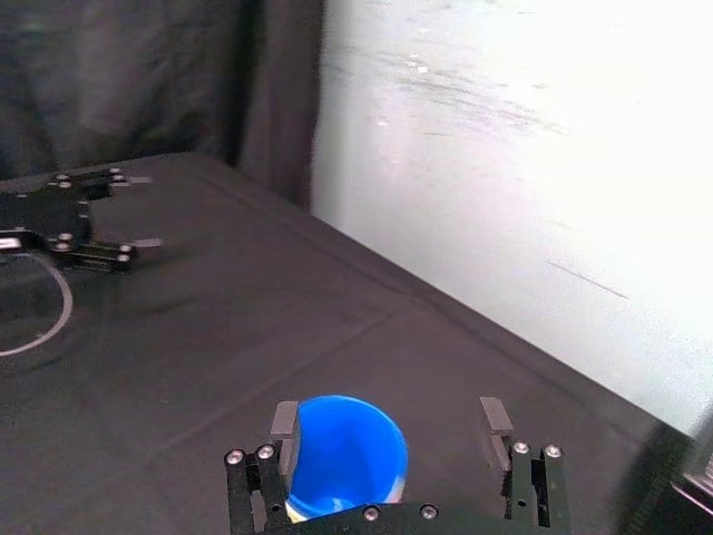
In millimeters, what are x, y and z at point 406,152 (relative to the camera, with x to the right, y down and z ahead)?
(85, -229, 821)

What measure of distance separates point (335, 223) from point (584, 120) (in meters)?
0.603

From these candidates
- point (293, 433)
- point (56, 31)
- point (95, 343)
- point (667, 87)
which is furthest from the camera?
point (56, 31)

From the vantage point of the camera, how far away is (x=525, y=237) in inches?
27.19

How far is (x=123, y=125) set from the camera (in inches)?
28.76

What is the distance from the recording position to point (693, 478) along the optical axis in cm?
21.9

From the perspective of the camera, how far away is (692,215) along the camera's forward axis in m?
0.516

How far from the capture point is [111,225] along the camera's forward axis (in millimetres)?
575

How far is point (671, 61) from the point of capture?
48.7 centimetres

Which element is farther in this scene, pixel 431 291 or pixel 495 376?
pixel 431 291

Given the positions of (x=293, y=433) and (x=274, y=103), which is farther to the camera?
(x=274, y=103)

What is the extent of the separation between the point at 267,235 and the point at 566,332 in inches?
18.91

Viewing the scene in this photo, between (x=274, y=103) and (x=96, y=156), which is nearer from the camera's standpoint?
(x=96, y=156)

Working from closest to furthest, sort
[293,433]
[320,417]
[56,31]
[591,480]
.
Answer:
1. [293,433]
2. [320,417]
3. [591,480]
4. [56,31]

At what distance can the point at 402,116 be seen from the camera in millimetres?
800

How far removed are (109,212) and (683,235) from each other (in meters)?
0.748

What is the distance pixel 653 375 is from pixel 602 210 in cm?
24.3

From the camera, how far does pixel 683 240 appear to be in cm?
53.1

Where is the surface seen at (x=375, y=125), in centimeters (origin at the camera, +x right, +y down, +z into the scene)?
(3.0, -29.2, 85.7)

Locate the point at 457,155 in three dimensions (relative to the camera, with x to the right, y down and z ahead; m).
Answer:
(0.162, -0.201, 0.738)

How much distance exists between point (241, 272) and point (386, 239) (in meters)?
0.475

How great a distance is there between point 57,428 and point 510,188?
0.634 meters

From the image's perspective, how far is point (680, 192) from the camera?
1.697ft
